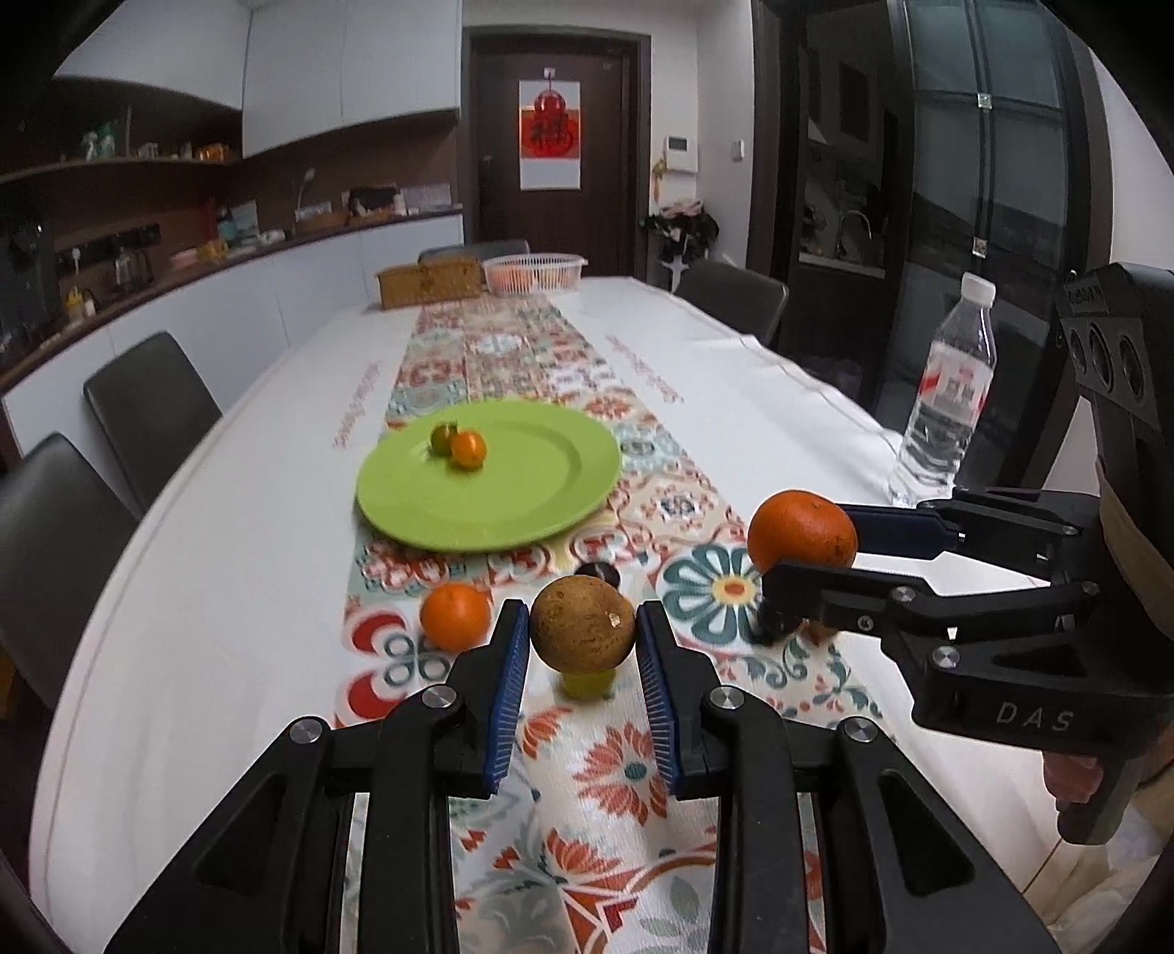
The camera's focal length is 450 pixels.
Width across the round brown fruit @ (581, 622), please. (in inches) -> 1.0 in
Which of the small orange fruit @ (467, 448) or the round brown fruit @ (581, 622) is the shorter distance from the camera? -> The round brown fruit
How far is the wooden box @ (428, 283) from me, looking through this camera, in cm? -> 93.8 cm
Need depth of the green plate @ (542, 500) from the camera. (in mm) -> 338 mm
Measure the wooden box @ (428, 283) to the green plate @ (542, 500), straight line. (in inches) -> 33.6 in
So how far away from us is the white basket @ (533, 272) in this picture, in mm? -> 940 mm
